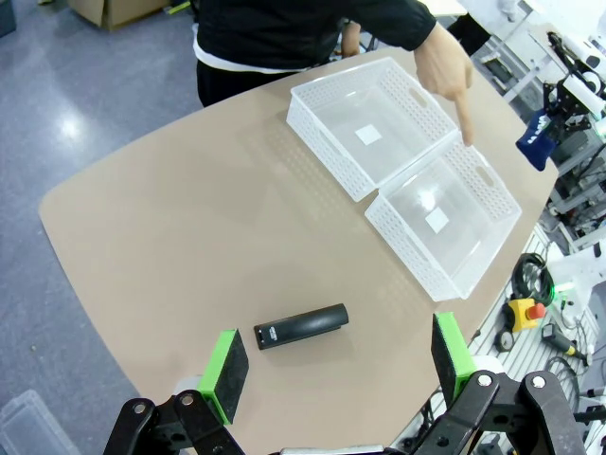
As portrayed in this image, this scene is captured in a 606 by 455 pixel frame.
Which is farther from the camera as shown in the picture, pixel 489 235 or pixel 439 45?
pixel 489 235

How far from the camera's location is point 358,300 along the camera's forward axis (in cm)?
50.1

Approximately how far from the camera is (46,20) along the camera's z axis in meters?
1.57

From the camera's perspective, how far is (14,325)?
98.1 centimetres

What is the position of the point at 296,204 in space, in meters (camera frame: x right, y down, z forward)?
(-0.011, -0.044, 0.532)

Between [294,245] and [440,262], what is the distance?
27.0cm

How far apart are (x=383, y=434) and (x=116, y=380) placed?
1064mm

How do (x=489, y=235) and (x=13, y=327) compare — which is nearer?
(x=489, y=235)

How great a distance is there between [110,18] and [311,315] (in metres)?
2.18

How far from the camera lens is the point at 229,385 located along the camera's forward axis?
115 mm

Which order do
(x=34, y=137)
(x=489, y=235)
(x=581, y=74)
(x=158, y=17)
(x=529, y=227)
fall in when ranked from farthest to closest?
(x=158, y=17) → (x=34, y=137) → (x=529, y=227) → (x=489, y=235) → (x=581, y=74)

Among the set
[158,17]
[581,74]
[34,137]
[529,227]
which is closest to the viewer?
[581,74]

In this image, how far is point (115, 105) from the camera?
1.50 m

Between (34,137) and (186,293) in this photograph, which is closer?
(186,293)

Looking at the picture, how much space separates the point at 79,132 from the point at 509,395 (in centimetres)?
182.2

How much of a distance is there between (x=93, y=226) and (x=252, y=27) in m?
0.48

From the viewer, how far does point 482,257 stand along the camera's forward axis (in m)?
0.56

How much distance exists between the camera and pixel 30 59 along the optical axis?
56.11 inches

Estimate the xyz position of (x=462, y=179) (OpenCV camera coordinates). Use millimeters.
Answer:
(337, -112, 672)

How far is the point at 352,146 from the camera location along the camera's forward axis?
2.011 feet

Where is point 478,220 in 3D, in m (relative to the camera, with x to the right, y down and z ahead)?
(0.365, -0.025, 0.654)

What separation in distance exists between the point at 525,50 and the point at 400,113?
3158 mm

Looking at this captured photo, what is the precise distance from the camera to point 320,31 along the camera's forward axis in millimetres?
657
